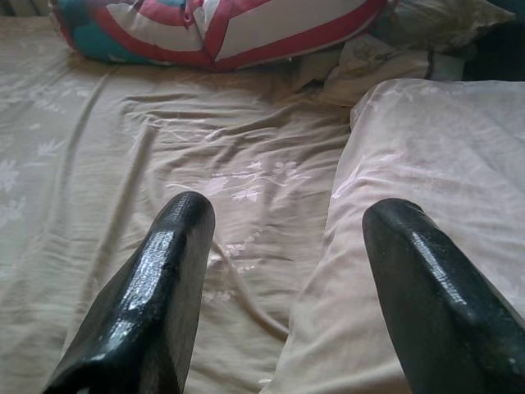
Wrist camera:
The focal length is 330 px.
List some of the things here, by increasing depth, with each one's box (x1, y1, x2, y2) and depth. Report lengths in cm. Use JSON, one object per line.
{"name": "white pillow", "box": [262, 80, 525, 394], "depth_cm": 42.8}
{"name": "white pillow", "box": [371, 0, 515, 52], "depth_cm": 69.7}
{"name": "red white blue cushion", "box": [51, 0, 386, 71], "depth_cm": 76.1}

